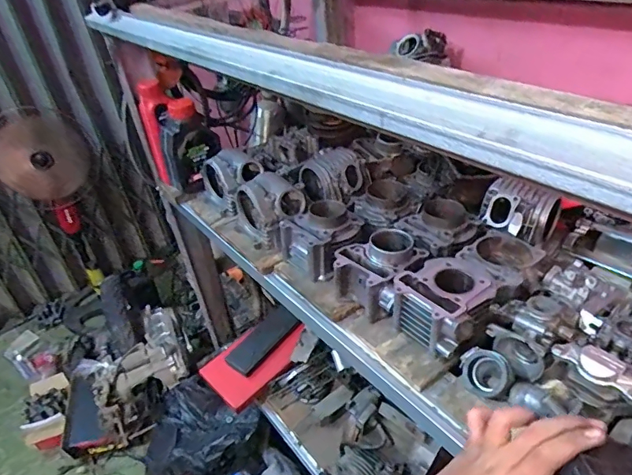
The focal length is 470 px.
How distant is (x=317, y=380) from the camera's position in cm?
122.4

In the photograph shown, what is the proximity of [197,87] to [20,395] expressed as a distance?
156.8 cm

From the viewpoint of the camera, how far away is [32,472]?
5.556 feet

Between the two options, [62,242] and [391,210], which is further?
[62,242]

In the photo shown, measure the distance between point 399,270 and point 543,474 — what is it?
0.34 meters

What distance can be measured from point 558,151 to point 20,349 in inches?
94.39

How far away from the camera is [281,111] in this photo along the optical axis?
1.29m

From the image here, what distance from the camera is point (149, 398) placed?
1592mm

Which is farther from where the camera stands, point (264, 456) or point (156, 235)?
point (156, 235)

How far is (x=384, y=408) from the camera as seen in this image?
3.127ft

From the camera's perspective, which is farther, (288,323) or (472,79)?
(288,323)

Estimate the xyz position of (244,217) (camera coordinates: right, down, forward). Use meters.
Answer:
(-0.135, -0.038, 0.893)

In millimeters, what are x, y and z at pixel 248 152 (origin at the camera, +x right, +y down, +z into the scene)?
(-136, -171, 955)

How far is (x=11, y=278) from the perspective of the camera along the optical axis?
2350 millimetres

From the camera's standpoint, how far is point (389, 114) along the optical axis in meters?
0.36

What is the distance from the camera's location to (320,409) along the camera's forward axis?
1.21 metres

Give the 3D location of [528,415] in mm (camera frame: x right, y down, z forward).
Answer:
(188, 157, 419)

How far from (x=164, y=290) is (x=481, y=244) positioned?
6.125 feet

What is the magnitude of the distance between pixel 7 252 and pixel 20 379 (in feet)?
2.07

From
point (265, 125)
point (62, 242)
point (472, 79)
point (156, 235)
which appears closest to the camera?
point (472, 79)

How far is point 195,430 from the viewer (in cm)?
145.3

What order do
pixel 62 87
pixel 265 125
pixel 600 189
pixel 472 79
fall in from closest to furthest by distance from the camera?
pixel 600 189 → pixel 472 79 → pixel 265 125 → pixel 62 87

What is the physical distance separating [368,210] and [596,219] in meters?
0.38
